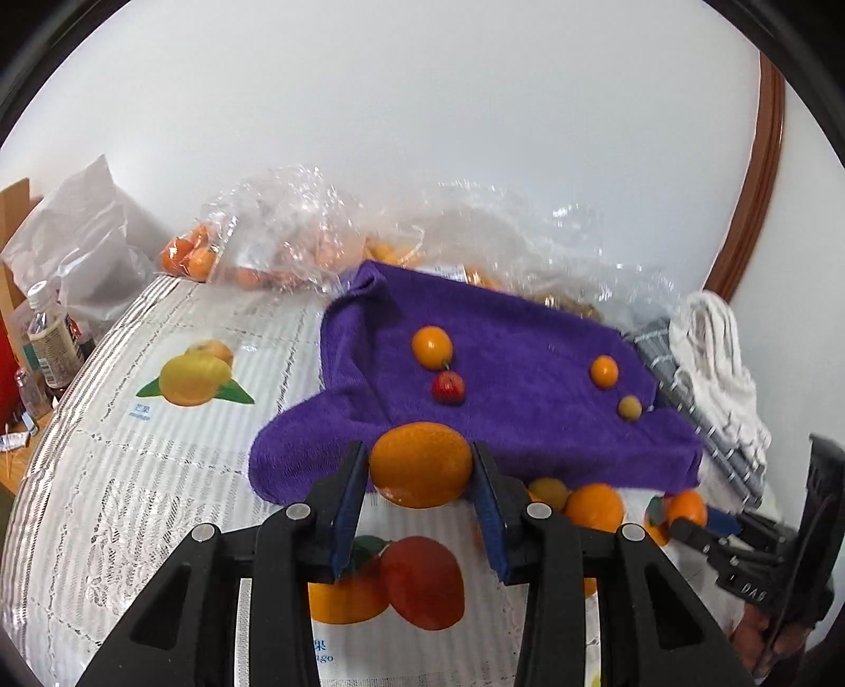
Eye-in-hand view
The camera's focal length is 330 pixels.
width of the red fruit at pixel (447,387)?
That'd be about 0.024 meters.
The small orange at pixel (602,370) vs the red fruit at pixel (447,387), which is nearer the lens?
Should be the red fruit.
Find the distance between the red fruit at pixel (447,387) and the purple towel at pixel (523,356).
I'd say 0.126 meters.
